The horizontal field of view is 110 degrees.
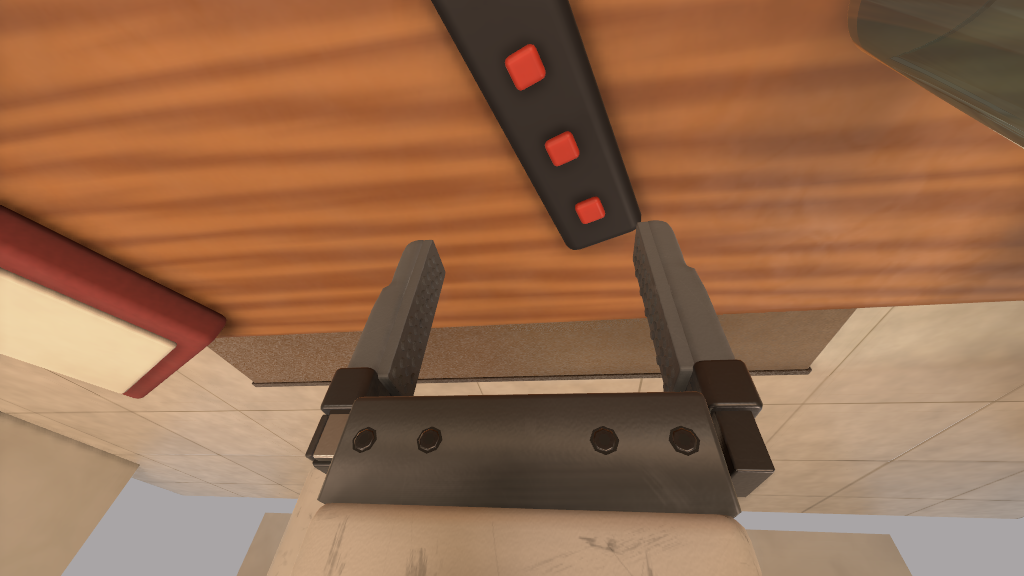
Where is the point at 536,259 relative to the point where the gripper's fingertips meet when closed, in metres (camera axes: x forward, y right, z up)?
(0.159, 0.012, 0.009)

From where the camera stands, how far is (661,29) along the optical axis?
0.175 metres

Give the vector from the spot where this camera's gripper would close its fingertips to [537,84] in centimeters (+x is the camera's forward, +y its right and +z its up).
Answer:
(5.1, 0.5, 8.7)

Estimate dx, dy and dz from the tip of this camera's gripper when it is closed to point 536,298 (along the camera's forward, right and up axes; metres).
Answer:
(0.193, 0.014, -0.023)

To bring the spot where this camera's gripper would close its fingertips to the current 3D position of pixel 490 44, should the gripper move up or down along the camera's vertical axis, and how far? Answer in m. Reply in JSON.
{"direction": "up", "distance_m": 0.099}

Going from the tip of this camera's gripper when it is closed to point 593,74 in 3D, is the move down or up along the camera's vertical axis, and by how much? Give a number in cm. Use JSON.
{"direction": "up", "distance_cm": 9.4}

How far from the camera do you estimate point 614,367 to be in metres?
1.213

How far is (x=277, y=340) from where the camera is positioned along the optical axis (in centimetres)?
121.2

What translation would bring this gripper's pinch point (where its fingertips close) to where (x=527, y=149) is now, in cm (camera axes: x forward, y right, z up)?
(7.6, 0.1, 6.4)

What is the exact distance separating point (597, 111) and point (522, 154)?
46 mm

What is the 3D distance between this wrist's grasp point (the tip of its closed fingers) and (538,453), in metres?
0.079

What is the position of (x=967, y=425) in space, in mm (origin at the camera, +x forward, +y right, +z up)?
(1400, 1756, -530)

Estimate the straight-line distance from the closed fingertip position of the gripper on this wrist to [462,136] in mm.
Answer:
125

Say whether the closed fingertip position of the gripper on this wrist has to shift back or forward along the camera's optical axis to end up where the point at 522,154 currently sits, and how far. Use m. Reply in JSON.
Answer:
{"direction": "forward", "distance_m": 0.079}

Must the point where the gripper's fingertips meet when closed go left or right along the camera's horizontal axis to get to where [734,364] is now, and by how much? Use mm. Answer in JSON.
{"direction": "right", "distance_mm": 40}

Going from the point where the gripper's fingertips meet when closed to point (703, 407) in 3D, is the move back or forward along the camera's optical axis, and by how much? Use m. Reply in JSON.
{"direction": "back", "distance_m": 0.066}

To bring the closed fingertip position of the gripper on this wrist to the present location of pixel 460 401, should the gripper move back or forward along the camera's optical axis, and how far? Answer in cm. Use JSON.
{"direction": "back", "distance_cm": 5.8}

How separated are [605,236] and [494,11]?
142 millimetres

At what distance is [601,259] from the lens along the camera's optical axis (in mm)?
284
